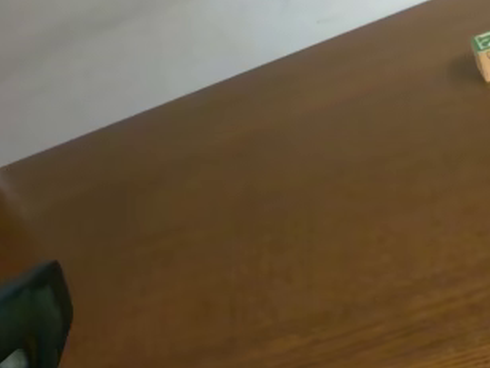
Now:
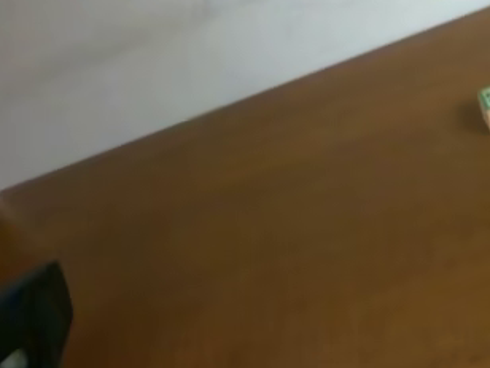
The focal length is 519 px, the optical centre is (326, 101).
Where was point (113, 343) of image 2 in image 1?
[87, 291]
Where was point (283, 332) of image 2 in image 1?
[258, 270]
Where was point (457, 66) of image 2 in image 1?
[454, 28]
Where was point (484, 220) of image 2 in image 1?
[473, 156]
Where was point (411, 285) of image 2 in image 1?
[392, 220]
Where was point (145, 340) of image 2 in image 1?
[119, 286]
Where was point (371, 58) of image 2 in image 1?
[370, 30]
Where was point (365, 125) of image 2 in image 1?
[358, 85]
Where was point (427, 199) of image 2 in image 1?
[415, 143]
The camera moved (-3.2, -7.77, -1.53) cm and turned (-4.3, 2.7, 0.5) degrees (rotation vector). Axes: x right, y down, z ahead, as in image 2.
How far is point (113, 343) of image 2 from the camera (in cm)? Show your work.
Same point in image 1: (87, 291)
Lens distortion: small
Without the rotation = (87, 291) rotated by (4.3, -2.7, -0.5) degrees = (65, 254)
Disparity in y = 254 − 343 = -89 px
Pixels from centre = 254 − 101 = 153 px
Depth = (focal length × move down − pixels from centre × move ahead) / disparity = (519 × (-7.77) − 153 × (-1.53)) / (-89) = (-4032.63 − (-234.09)) / (-89) = -3798.54 / (-89) = 42.7 cm
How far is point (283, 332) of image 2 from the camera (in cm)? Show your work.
Same point in image 1: (258, 270)
Lens distortion: small
Without the rotation = (258, 270) rotated by (4.3, -2.7, -0.5) degrees = (236, 230)
Disparity in y = 230 − 332 = -102 px
Pixels from centre = 230 − 101 = 129 px
Depth = (focal length × move down − pixels from centre × move ahead) / disparity = (519 × (-7.77) − 129 × (-1.53)) / (-102) = (-4032.63 − (-197.37)) / (-102) = -3835.26 / (-102) = 37.6 cm
